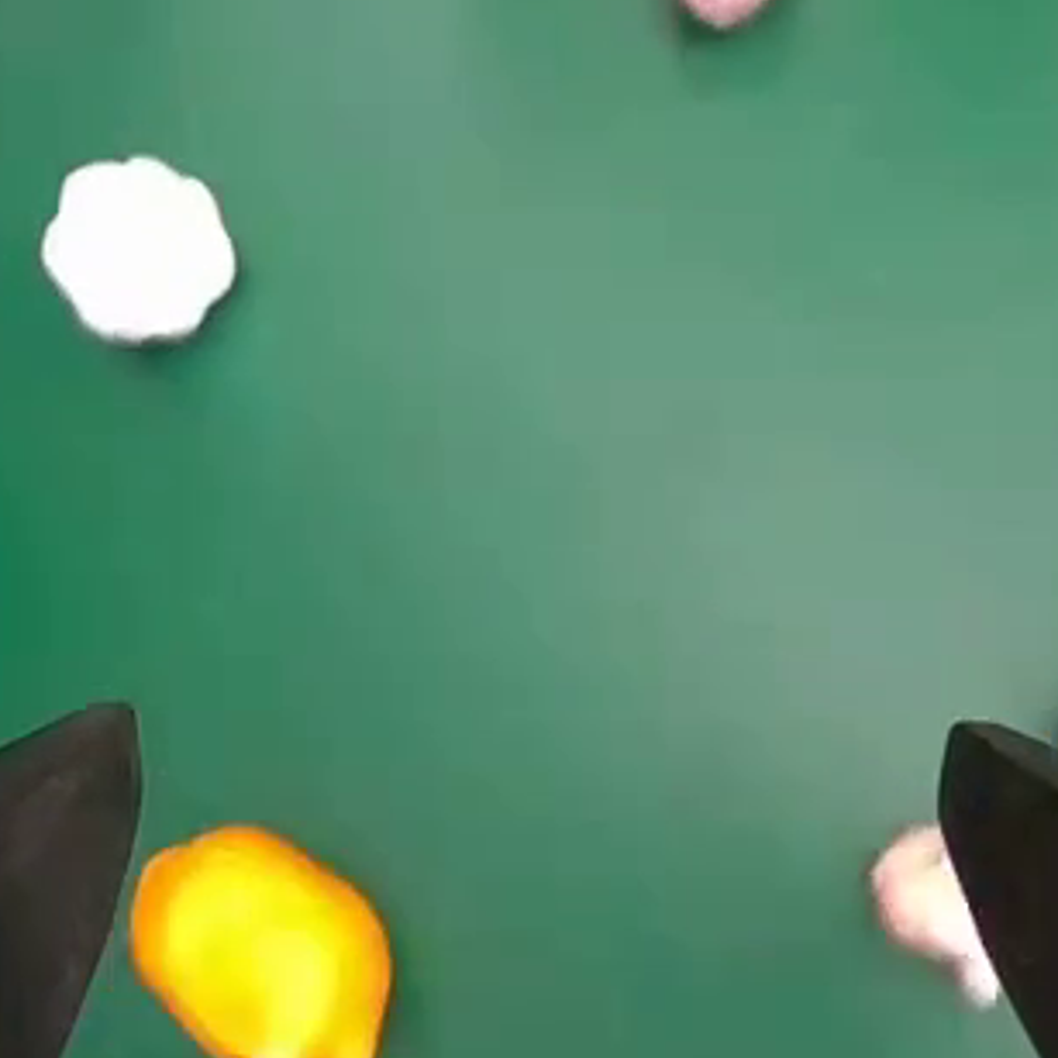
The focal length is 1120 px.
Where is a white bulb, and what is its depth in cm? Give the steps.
Position in the image: (143, 263)
Opposite edges: (43, 260), (228, 240)
Span in pixels = √((228 − 43)² + (260 − 240)²) = 186 px
Real span ≈ 5.9 cm
Depth = focal length × real span / span in pixels = 1120 × 5.9 / 186 = 35.5 cm
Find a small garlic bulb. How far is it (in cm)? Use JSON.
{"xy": [921, 908], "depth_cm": 25.6}
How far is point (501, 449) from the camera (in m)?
0.342
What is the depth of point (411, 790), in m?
0.324
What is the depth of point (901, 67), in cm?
33.6
